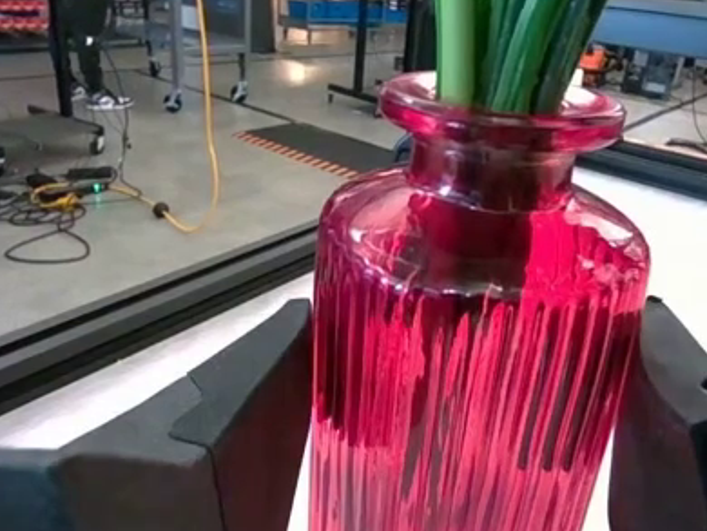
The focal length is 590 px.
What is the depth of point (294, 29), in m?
5.49
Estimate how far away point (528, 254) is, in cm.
8.7
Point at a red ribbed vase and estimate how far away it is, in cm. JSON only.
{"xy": [472, 328], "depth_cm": 8.3}
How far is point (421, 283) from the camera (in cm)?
8.3
